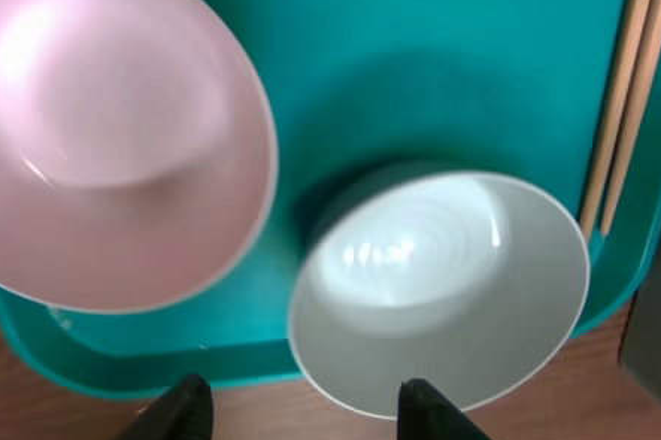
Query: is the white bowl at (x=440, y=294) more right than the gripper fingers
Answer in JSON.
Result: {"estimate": true}
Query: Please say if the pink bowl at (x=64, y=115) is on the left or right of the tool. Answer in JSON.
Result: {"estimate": "left"}
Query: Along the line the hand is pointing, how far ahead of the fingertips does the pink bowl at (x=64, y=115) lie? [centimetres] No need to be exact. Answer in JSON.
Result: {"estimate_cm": 11}
